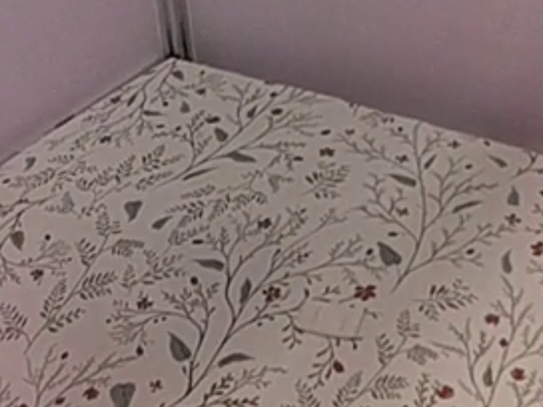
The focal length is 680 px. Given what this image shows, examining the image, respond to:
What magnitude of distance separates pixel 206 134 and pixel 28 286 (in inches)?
10.84

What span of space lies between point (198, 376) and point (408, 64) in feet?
1.529

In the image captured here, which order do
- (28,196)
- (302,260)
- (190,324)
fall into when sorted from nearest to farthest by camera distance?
(190,324) → (302,260) → (28,196)

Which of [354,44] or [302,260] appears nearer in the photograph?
[302,260]

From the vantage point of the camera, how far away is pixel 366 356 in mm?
497

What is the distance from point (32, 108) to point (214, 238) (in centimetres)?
32.7

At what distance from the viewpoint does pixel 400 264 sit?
57.1cm

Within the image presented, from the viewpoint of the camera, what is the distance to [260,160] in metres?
0.712

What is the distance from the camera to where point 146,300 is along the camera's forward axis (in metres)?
0.562

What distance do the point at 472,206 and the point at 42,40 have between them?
0.526 m

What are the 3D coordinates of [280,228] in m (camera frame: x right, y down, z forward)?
(0.008, 0.023, 0.621)

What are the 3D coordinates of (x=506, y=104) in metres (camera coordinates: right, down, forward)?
(0.268, -0.111, 0.740)

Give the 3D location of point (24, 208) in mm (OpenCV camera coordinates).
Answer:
(-254, 9, 674)

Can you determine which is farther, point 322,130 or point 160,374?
point 322,130

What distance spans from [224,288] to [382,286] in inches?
5.12

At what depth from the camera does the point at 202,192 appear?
26.63 inches

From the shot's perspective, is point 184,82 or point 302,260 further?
point 184,82

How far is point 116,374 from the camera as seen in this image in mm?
500

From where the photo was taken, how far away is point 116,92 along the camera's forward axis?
860 mm

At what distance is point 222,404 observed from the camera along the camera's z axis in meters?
0.474

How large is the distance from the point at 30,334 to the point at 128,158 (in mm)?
255

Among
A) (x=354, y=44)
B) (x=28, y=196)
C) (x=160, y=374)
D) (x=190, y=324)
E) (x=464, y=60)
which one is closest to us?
(x=160, y=374)

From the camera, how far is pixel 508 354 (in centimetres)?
48.0
